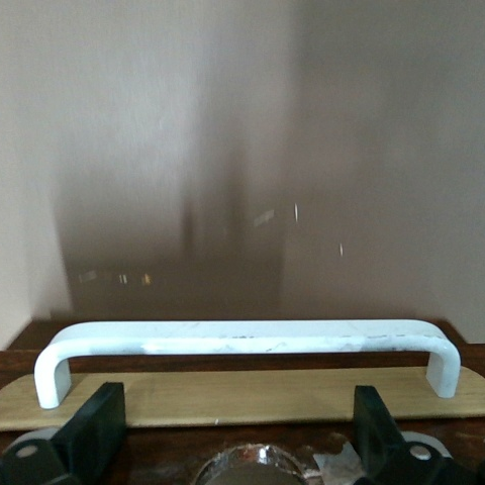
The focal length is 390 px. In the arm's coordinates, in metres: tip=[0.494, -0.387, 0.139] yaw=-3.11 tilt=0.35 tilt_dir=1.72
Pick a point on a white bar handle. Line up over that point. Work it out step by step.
White bar handle: at (245, 338)
Spot straight below the gripper: (240, 248)
Error right in the picture ≈ 0.004 m
Error up in the picture ≈ 0.021 m (as if seen from straight overhead; perspective puts the point's pixel below the landing spot)
Picture right, in the arm's axes = (cos(yaw), sin(yaw)) = (cos(-3.11), sin(-3.11)) = (-1.000, -0.032)
Picture up, in the arm's axes = (-sin(yaw), cos(yaw)) = (0.032, -1.000)
Move = error right × picture right + error up × picture up = 0.004 × (-1.000, -0.032) + 0.021 × (0.032, -1.000) = (-0.003, -0.021) m
Target = tip + move = (0.494, -0.387) + (-0.003, -0.021) = (0.491, -0.408) m
Distance to move = √((-0.003)² + (-0.021)²) = 0.021 m
Lined up to begin with (within 0.02 m)? 0.021 ≥ 0.02, so no
